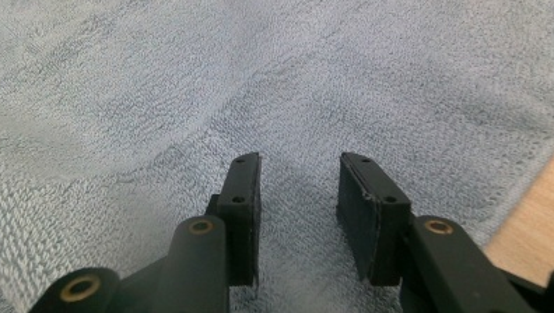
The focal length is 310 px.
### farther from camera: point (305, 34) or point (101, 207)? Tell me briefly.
Probably point (305, 34).

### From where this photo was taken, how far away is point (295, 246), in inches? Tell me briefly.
Maybe 3.9 inches.

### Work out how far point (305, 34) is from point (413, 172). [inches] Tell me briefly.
Straight line: 4.1 inches.

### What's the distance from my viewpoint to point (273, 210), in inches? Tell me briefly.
It's roughly 4.4 inches from the lens.

